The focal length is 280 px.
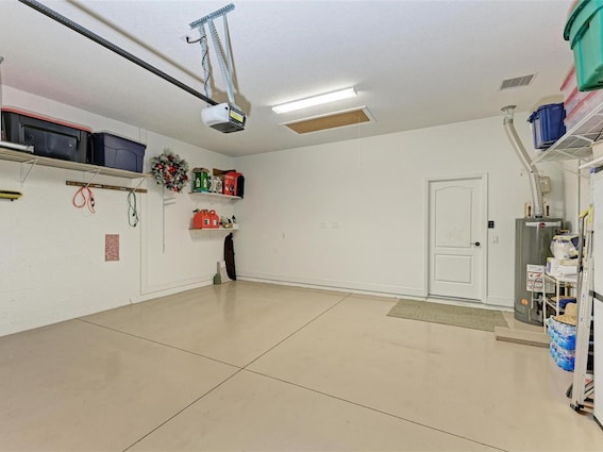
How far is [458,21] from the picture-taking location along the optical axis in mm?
2208

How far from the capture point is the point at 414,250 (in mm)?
4870

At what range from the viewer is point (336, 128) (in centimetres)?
468

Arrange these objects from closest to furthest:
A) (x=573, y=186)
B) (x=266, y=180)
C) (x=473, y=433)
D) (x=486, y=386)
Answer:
(x=473, y=433) < (x=486, y=386) < (x=573, y=186) < (x=266, y=180)

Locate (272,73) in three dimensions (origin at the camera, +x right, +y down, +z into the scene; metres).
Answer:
(-0.31, -1.59, 2.92)

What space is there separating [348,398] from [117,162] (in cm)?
402

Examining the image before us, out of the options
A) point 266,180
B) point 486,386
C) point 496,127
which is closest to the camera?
point 486,386

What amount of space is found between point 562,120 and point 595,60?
5.29 ft

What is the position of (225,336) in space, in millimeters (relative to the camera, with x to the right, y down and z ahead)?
(-883, 1282, 3228)

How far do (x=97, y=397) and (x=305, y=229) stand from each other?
170 inches

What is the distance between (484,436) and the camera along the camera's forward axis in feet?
5.71

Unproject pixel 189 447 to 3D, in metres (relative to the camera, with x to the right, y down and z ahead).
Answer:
(-0.65, 1.29, 1.62)

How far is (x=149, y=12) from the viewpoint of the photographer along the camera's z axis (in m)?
2.05

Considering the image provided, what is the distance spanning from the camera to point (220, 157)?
627 cm

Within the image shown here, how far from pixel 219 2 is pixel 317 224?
421 centimetres

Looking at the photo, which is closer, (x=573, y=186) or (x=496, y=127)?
(x=573, y=186)

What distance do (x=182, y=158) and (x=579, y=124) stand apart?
536 centimetres

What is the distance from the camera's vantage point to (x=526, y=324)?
3.68m

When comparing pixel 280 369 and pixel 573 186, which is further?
pixel 573 186

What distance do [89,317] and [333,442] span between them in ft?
12.3

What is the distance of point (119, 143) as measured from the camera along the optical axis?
151 inches

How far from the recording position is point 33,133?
9.85 feet

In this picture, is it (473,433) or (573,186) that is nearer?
(473,433)
